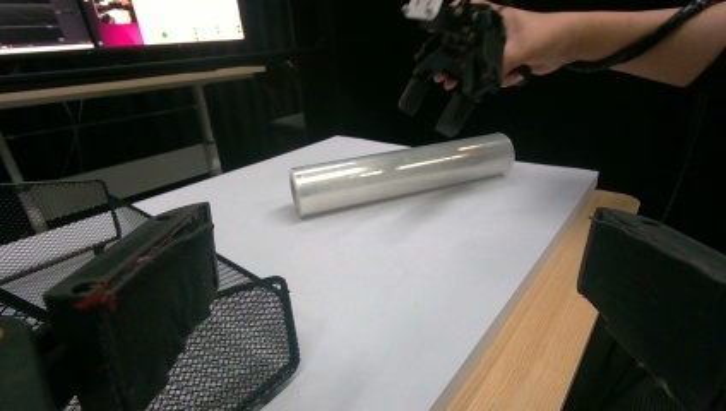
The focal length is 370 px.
- the spot at x=608, y=17 or the spot at x=173, y=165 in front: spot at x=608, y=17
- the spot at x=493, y=310 distance from the spot at x=266, y=83 (inches): 74.3
- camera-to-spot at x=266, y=83 distance (inches): 75.5
- deeper object, the spot at x=442, y=273 vs the spot at x=493, y=310: spot at x=442, y=273
